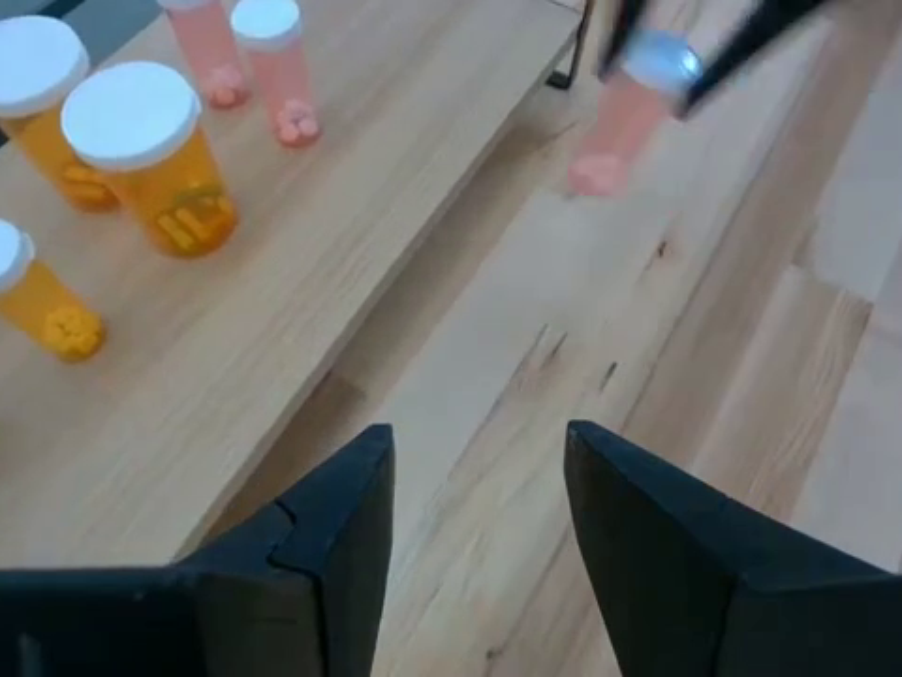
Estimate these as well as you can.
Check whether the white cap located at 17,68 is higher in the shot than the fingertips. yes
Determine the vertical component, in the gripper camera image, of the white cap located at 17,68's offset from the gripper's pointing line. up: 2.9 in
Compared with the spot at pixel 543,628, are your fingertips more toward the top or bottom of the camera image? top
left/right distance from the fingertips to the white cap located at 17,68 left: 6.2 in
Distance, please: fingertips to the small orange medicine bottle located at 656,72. 6.2 in
